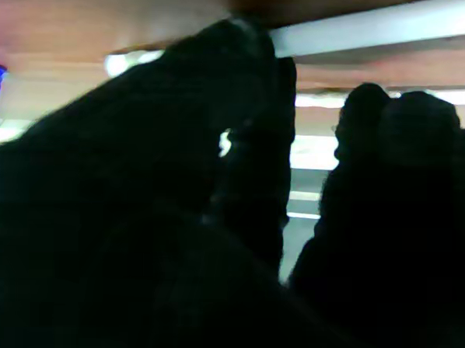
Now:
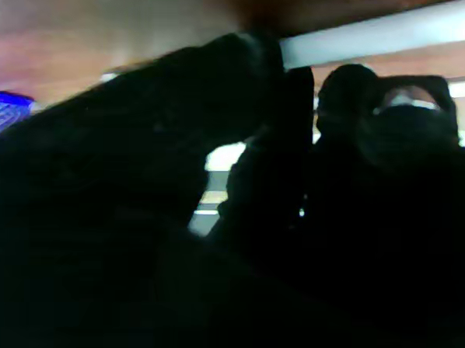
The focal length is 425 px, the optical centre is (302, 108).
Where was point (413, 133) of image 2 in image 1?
moved
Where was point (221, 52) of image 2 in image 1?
[227, 35]
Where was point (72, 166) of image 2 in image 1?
moved
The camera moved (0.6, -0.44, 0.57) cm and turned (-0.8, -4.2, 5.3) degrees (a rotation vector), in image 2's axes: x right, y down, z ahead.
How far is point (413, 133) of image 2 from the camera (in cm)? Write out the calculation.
Match in image 1: it moved, so can't triangulate
Depth by eye ≈ 8.1 cm
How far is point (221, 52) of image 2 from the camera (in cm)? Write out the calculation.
Match in image 1: (227, 35)
Lens distortion: small
Corrected for the turn = (227, 35) rotated by (0.8, 4.2, -5.3) degrees = (252, 35)
Disparity in x = 252 − 221 = 31 px
Pixels from centre = 252 − 302 = -50 px
Depth = (focal length × move right − pixels from centre × move ahead) / disparity = (425 × 0.6 − (-50) × 0.57) / 31 = (255 − (-28.5)) / 31 = 283.5 / 31 = 9.1 cm
